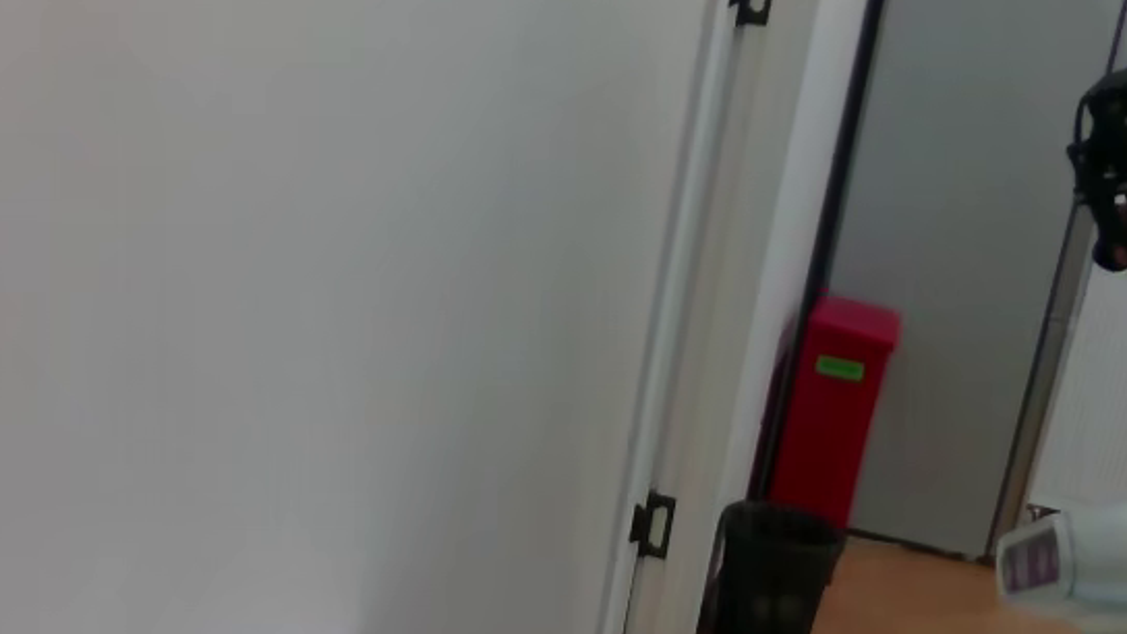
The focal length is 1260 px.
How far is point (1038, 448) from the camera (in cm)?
278.3
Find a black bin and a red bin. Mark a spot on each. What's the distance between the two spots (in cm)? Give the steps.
Black bin: at (779, 579), depth ≈ 228.7 cm
Red bin: at (833, 413), depth ≈ 269.5 cm
Offset in the image plane ≈ 36.2 cm
Depth offset = 269.5 - 228.7 = 40.8 cm
Straight-line distance = √(offset in the image plane² + depth offset²) = √(36.2² + 40.8²) = 54.5 cm
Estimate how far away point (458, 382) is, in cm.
80.4
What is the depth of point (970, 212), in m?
2.695
